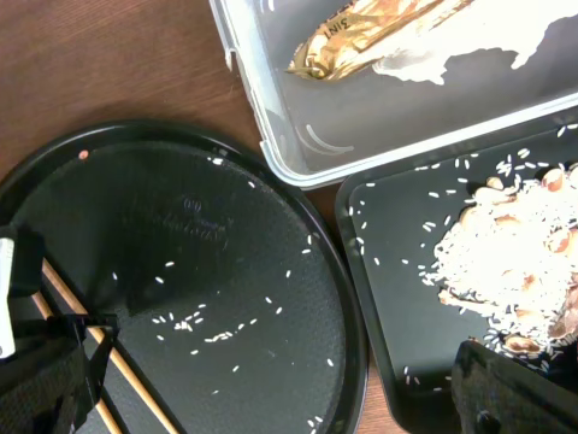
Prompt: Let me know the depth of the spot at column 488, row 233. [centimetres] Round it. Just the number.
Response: 28

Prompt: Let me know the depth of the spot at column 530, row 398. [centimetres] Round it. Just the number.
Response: 7

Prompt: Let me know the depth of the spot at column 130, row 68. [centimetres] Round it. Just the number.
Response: 32

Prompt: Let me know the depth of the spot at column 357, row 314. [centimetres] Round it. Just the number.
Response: 30

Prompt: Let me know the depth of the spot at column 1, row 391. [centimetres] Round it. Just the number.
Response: 6

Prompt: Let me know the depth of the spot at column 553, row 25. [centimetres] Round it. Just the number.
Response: 27

